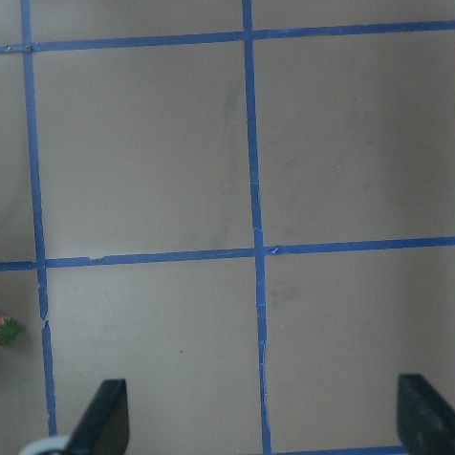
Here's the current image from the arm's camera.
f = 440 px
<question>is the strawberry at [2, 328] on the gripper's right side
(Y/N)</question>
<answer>N</answer>
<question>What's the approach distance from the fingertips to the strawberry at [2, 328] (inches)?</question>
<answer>roughly 11.8 in</answer>
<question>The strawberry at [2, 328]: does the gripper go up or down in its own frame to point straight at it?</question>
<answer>down</answer>
